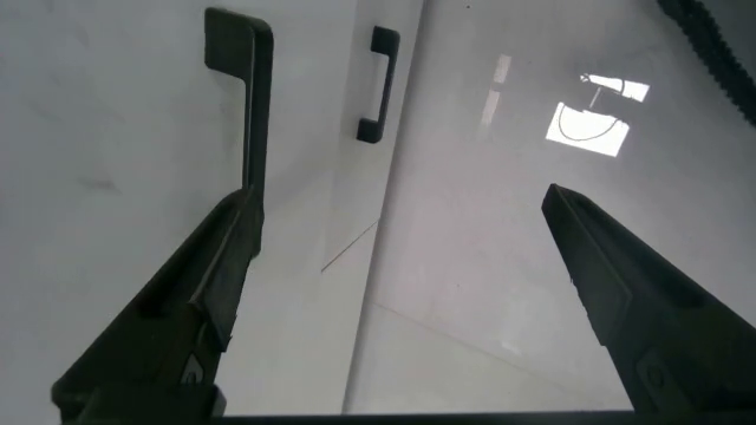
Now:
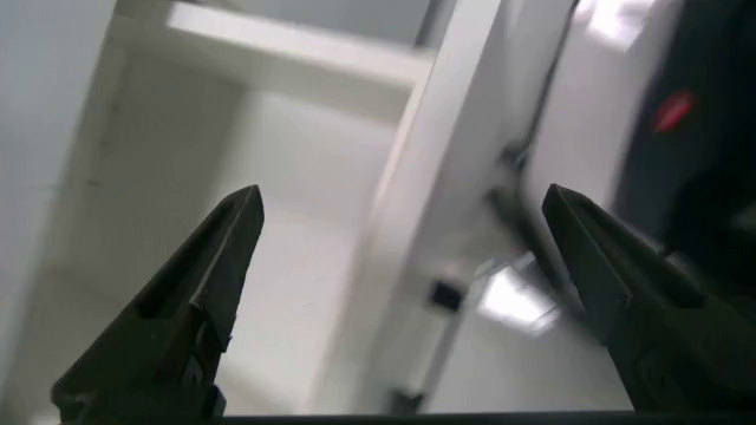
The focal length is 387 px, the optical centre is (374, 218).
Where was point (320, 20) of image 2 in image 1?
out of view
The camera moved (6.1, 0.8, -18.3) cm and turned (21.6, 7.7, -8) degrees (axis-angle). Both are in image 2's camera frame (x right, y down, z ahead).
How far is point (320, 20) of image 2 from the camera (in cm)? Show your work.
Match in image 1: out of view, so can't triangulate
Depth by eye: about 34.0 cm
